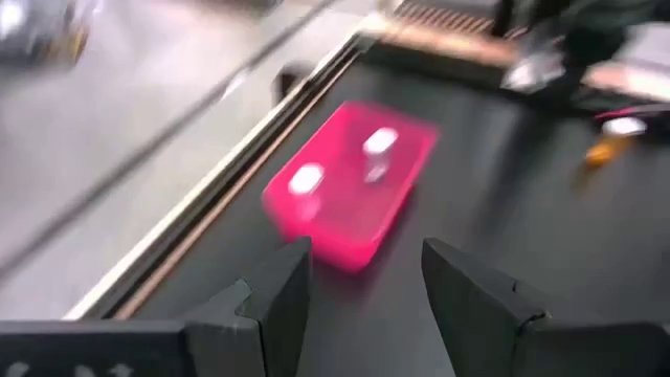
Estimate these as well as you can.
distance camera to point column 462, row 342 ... 8.0 centimetres
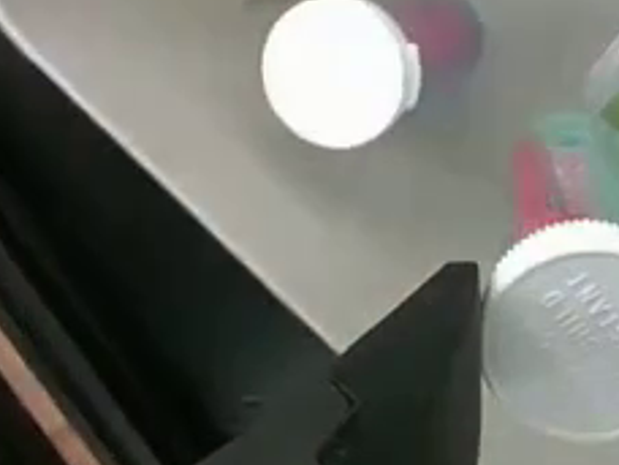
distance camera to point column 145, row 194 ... 27.6 centimetres
